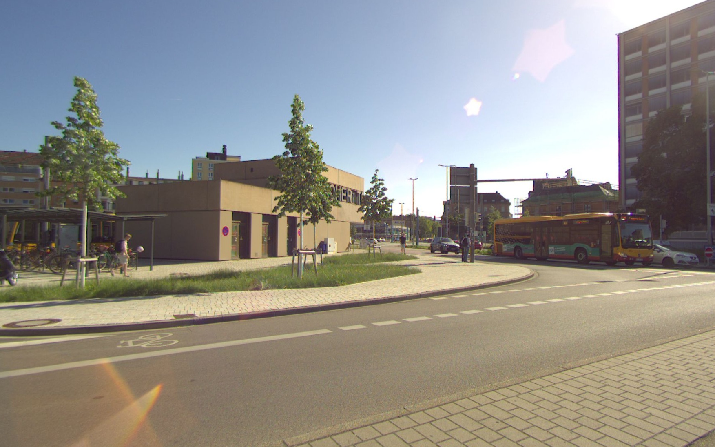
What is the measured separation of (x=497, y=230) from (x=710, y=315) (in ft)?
88.5

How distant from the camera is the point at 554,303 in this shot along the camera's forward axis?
8.73m

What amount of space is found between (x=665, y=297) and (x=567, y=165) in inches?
858

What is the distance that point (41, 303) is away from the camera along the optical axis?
8496 mm

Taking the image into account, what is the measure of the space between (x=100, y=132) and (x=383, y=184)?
17.7 meters

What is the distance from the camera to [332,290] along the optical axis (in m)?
10.2

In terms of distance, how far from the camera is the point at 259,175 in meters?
32.8

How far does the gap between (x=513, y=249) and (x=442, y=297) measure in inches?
969

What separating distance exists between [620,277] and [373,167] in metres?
15.6

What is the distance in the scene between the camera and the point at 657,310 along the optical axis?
771cm

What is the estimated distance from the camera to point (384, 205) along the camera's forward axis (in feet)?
87.3

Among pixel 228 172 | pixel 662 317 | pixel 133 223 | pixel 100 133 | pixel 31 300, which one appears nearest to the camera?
pixel 662 317

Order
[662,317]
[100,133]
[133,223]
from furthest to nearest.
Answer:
[133,223], [100,133], [662,317]

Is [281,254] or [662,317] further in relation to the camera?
[281,254]

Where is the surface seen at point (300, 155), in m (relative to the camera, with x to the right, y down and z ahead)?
(-1.96, -2.24, 13.67)

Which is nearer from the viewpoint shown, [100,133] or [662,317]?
[662,317]

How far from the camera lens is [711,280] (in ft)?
43.9

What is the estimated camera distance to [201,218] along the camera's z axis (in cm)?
2336

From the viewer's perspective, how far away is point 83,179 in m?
10.9

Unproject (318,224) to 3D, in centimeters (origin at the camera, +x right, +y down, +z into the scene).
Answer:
(-336, 11, 3429)

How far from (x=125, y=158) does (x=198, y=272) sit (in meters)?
6.85

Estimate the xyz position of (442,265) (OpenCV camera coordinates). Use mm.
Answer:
(4252, 1986, 20163)

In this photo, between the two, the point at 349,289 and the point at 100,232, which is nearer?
the point at 349,289
